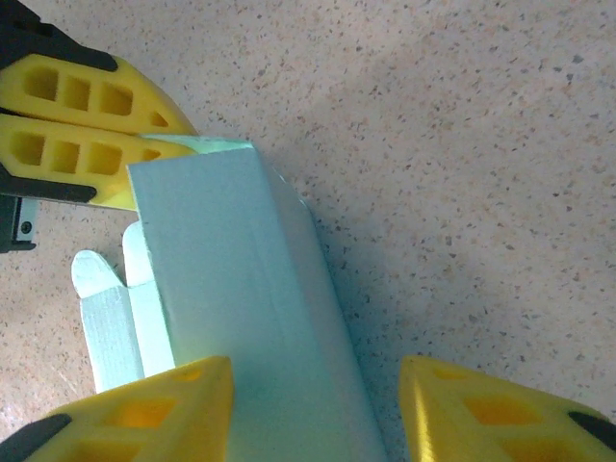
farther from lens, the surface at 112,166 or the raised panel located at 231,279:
the surface at 112,166
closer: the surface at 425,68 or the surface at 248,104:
the surface at 425,68
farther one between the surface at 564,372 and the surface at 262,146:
the surface at 262,146
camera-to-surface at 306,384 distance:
10.3 centimetres
